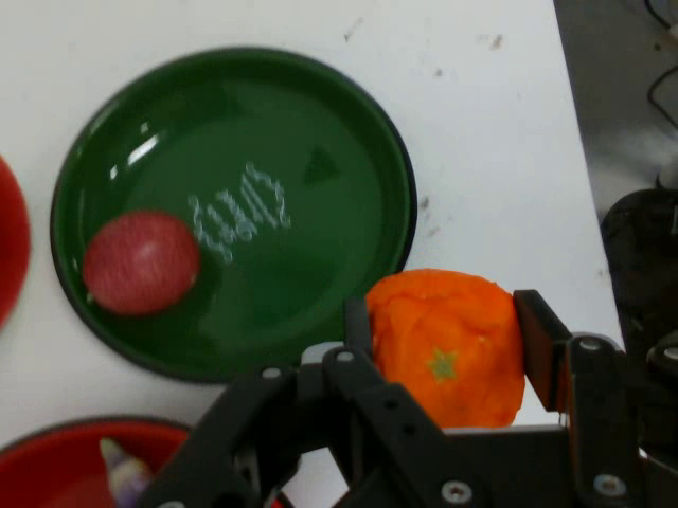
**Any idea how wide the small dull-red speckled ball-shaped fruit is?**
Somewhere near 6.3 centimetres.

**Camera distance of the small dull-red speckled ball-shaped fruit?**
Roughly 35.5 centimetres from the viewpoint.

